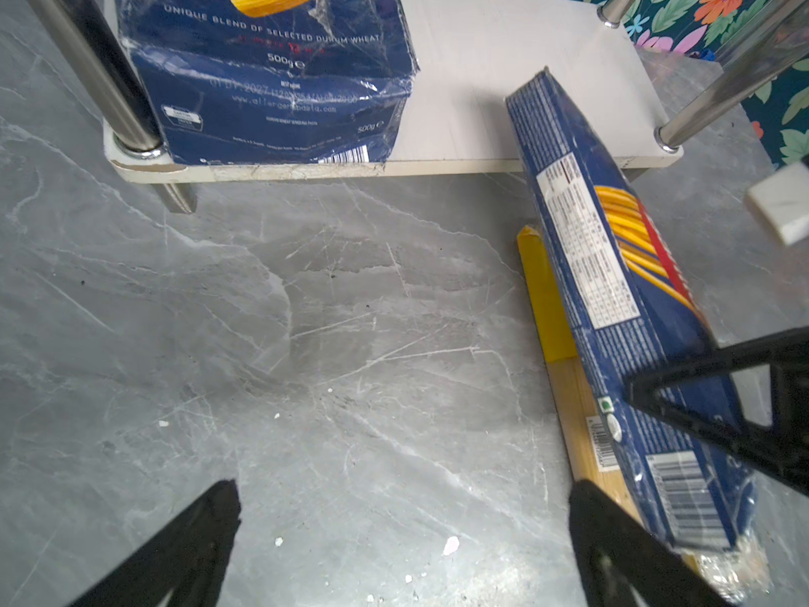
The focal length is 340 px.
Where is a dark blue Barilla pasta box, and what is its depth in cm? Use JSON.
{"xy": [285, 86], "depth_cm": 17.0}
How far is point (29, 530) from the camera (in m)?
0.19
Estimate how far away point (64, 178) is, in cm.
25.3
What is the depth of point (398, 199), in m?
0.32
